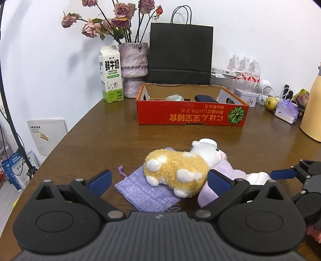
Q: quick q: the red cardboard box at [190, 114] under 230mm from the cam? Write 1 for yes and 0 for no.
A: 0
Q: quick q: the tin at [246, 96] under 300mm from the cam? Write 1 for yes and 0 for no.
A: 0
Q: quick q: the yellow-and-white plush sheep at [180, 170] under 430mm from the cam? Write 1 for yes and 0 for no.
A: 1
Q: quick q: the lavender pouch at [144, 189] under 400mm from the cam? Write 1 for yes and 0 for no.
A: 1
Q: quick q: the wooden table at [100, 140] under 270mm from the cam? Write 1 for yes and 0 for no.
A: 0
